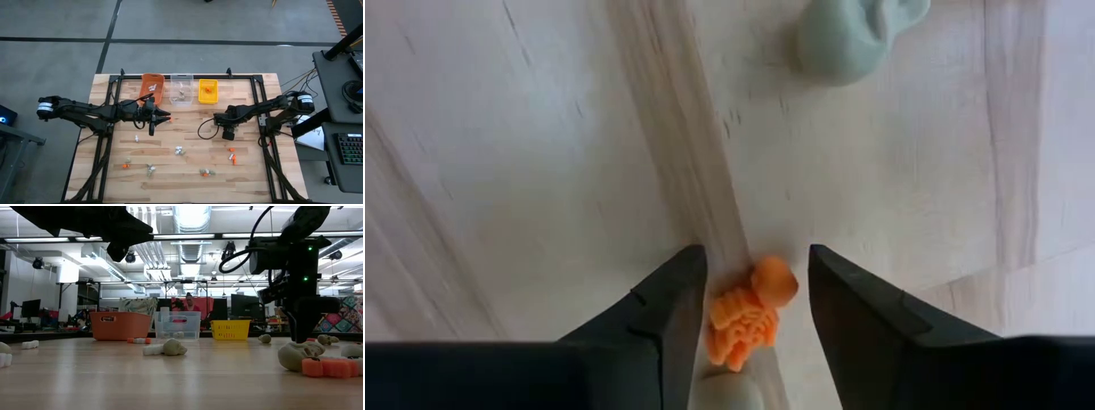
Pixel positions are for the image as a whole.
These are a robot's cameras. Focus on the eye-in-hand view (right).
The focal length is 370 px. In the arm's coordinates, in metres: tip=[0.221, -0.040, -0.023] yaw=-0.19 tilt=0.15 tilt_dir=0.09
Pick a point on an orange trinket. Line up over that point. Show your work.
Orange trinket: at (753, 315)
Going straight down, the gripper lands at: (763, 266)
Error right in the image ≈ -0.006 m
Error up in the image ≈ -0.006 m
Image right, in the arm's axes = (cos(yaw), sin(yaw)) = (cos(-0.19), sin(-0.19)) = (0.982, -0.189)
Image up, in the arm's axes = (-sin(yaw), cos(yaw)) = (0.189, 0.982)
Move = error right × image right + error up × image up = -0.006 × (0.982, -0.189) + (-0.006) × (0.189, 0.982) = (-0.007, -0.005) m
Target = tip + move = (0.221, -0.040) + (-0.007, -0.005) = (0.214, -0.045) m
Length of the move = √((-0.007)² + (-0.005)²) = 0.009 m
Lined up before the move (within 0.02 m)? 0.009 < 0.02, so yes
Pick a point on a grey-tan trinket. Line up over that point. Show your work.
Grey-tan trinket: at (855, 39)
Going straight down, the gripper lands at: (763, 266)
Error right in the image ≈ 0.013 m
Error up in the image ≈ 0.060 m
Image right, in the arm's axes = (cos(yaw), sin(yaw)) = (cos(-0.19), sin(-0.19)) = (0.982, -0.189)
Image up, in the arm's axes = (-sin(yaw), cos(yaw)) = (0.189, 0.982)
Move = error right × image right + error up × image up = 0.013 × (0.982, -0.189) + 0.060 × (0.189, 0.982) = (0.024, 0.056) m
Target = tip + move = (0.221, -0.040) + (0.024, 0.056) = (0.245, 0.016) m
Length of the move = √(0.024² + 0.056²) = 0.061 m
Lined up before the move (within 0.02 m)? 0.061 ≥ 0.02, so no
